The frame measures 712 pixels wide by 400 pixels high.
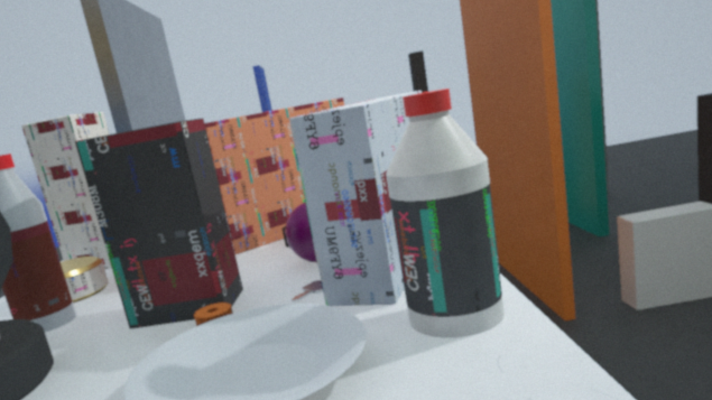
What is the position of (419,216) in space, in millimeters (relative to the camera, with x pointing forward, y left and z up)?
(337, -40, -11)

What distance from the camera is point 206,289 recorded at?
45.0 cm

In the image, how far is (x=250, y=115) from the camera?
65.9 centimetres

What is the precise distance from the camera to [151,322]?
0.46 meters

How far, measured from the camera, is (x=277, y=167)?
685 mm

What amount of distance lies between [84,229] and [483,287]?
56.1 centimetres

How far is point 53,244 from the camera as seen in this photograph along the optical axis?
1.656ft

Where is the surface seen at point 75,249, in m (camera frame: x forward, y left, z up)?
(0.699, 0.378, -0.066)

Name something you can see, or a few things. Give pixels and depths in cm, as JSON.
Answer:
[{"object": "box", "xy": [162, 221], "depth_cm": 43.9}, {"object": "bottle", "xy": [444, 223], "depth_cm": 33.3}, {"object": "plate", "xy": [244, 364], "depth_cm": 34.8}]

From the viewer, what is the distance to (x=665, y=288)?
188.1 cm

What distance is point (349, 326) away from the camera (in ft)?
1.15

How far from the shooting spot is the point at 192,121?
45.2 centimetres

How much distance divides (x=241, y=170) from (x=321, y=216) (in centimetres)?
26.6

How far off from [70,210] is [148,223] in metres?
0.32

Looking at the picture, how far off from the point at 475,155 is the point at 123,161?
11.03 inches
